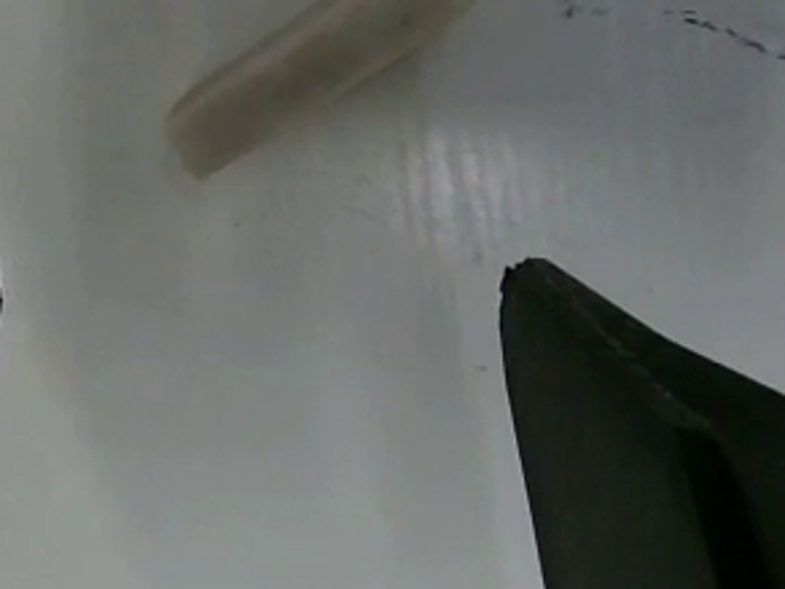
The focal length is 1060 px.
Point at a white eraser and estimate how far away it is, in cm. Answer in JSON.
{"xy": [399, 6], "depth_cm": 15.8}
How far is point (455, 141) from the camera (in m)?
0.184
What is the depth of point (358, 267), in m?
0.197
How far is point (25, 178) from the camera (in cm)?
20.1
